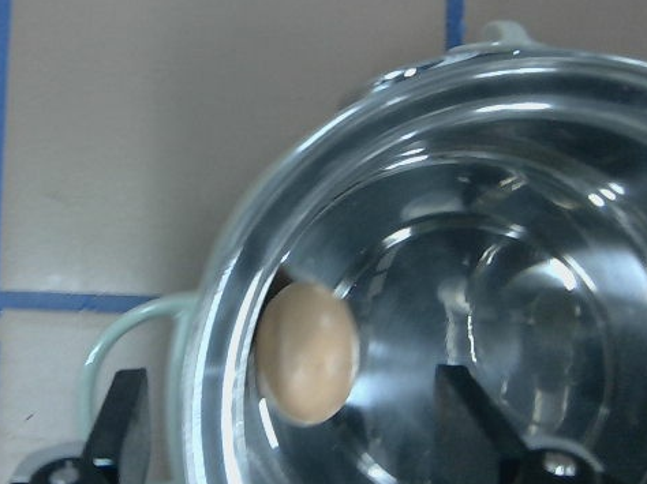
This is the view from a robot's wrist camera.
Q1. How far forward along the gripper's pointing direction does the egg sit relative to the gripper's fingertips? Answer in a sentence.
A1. The approach-axis offset between the TCP and the egg is 9.7 cm.

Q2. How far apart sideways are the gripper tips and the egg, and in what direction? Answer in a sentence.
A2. Laterally, the egg lies away from the gripper tips by 1.5 cm to the right.

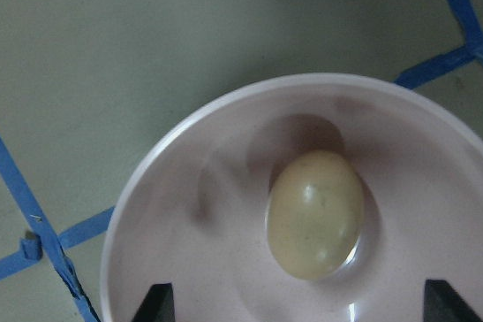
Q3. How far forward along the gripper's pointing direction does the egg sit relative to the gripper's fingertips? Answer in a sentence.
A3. The approach-axis offset between the TCP and the egg is 1.4 cm.

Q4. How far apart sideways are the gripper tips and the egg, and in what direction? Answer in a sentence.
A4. Laterally, the egg lies away from the gripper tips by 0.9 cm to the right.

